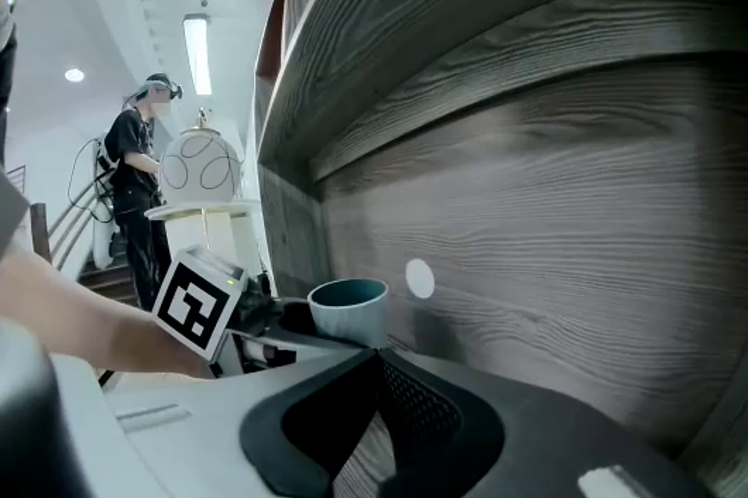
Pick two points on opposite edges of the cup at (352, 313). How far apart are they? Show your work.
Actual size ≈ 6.9 cm
Edges: (311, 313), (387, 313)
Size in pixels = 387 − 311 = 76 px
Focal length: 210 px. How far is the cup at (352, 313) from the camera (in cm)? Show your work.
Distance from the camera = focal length × actual size / size in pixels = 210 × 6.9 / 76 = 19.1 cm
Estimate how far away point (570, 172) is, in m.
0.109
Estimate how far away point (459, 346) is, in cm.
21.8
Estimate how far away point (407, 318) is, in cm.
28.7
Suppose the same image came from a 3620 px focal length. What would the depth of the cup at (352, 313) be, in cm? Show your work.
Distance from the camera = focal length × actual size / size in pixels = 3620 × 6.9 / 76 = 328.7 cm
